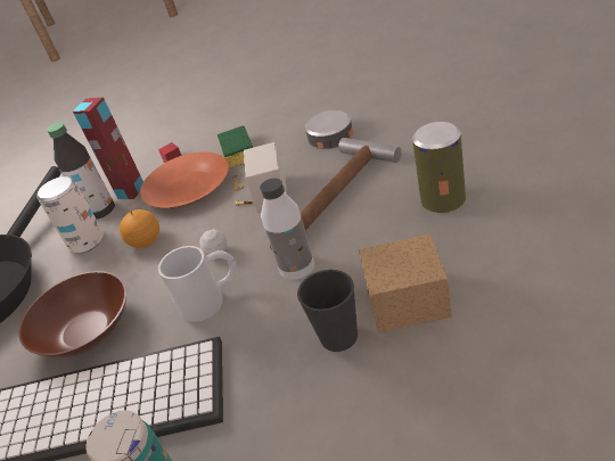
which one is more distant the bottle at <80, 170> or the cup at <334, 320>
the bottle

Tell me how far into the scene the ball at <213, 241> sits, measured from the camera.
approx. 962 mm

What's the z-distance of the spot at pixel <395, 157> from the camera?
approx. 1067 mm

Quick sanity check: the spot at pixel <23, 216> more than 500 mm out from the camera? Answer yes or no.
yes

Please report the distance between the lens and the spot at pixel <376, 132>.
approx. 1163 mm

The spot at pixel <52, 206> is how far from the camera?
approx. 1011 mm

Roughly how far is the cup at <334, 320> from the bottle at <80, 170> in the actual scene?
approx. 588 mm

